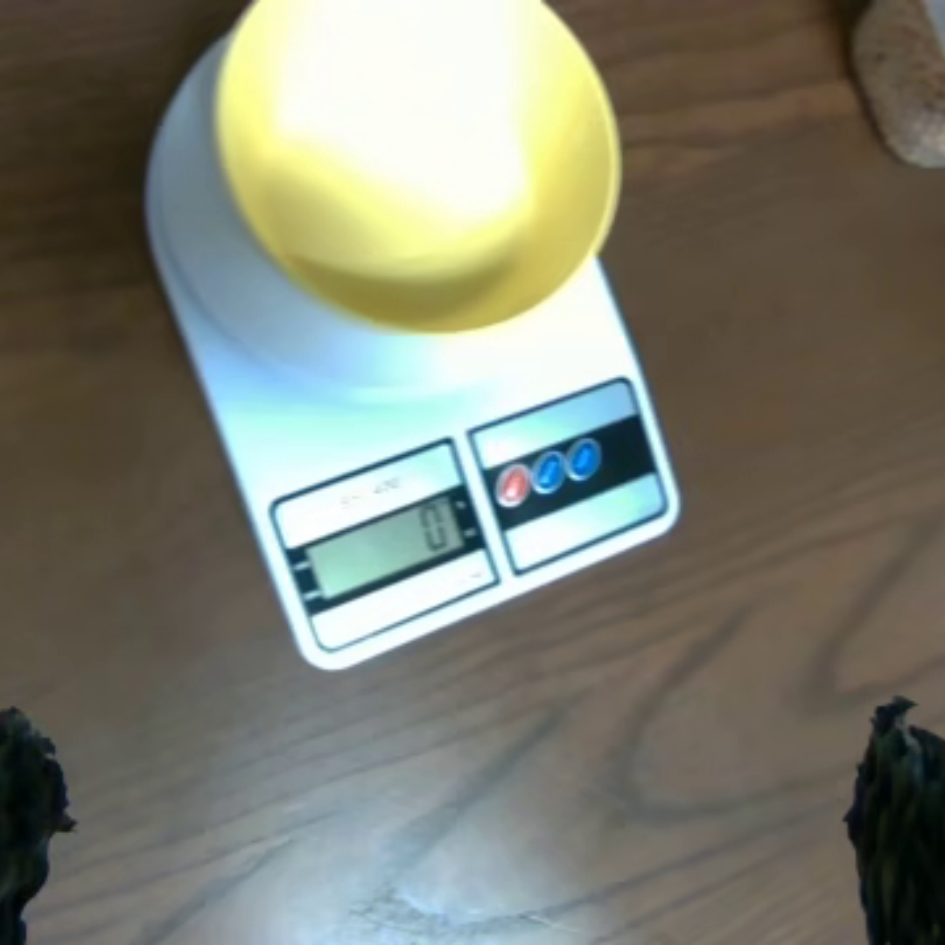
Input: Robot self-check: advance 90 mm in gripper direction; still short of the white scale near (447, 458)?
Output: yep
Input: Robot self-check: advance 600 mm in gripper direction; still short of the pale yellow bowl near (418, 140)?
Output: nope
Input: Robot self-check: advance 90 mm in gripper direction; still short of the display?
Output: yep
Input: Could you work out how far sideways the hand needs to shift to line up with the display in mm?
Output: Looks like 17 mm to the left.
Input: Give the two-axis move, ignoring depth, that centers the gripper on the pale yellow bowl. Give it in mm.
Output: Go 15 mm to the left and 47 mm up.
